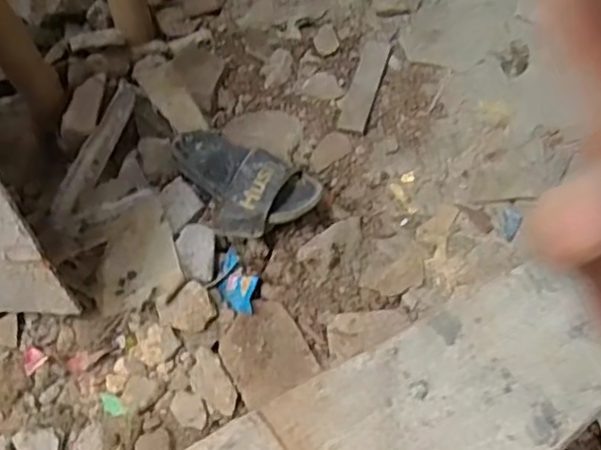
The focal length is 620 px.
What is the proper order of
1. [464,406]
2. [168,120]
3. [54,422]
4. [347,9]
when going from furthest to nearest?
[347,9], [168,120], [54,422], [464,406]

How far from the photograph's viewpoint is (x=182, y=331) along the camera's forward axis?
85.6 centimetres

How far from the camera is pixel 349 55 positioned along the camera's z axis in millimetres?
1083

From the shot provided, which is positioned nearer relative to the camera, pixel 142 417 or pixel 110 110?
pixel 142 417

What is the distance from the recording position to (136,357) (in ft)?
2.764

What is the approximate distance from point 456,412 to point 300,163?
1.757 feet

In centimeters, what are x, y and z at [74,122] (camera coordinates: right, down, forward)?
(-37.3, -17.0, 104.8)

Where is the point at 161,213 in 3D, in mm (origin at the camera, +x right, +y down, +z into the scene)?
(-205, -18, 931)

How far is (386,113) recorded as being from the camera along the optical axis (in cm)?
100.4

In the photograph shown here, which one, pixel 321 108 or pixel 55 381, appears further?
pixel 321 108

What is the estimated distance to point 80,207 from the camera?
37.71 inches

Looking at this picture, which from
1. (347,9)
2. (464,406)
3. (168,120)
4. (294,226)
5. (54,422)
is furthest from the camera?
(347,9)

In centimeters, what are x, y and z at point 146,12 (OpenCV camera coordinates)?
(-28.3, -39.0, 115.7)

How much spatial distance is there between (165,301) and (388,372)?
400 mm

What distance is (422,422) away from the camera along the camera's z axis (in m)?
0.510

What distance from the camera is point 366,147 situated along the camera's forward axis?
99.4 cm

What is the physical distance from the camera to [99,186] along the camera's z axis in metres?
1.006

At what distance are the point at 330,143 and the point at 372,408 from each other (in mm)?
558

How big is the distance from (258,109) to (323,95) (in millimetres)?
112

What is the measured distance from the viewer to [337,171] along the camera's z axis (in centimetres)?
97.6

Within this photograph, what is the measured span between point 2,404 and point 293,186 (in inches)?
18.79

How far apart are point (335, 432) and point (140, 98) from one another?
73.1 centimetres

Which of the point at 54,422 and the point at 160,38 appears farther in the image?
the point at 160,38
